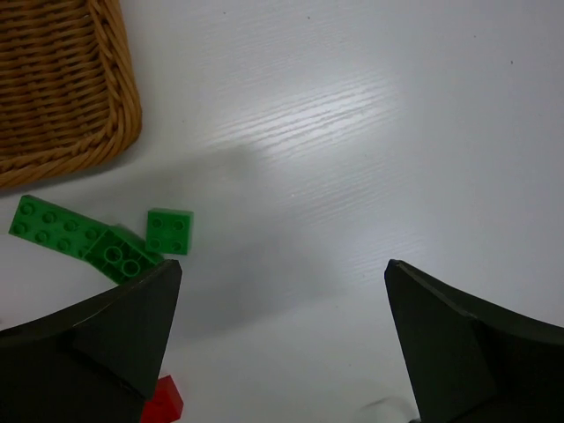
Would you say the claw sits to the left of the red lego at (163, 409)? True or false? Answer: False
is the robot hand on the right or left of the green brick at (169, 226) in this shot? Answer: Right
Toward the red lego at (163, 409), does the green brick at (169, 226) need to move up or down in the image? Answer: Down
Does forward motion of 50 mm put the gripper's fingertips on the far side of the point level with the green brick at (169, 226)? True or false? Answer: False
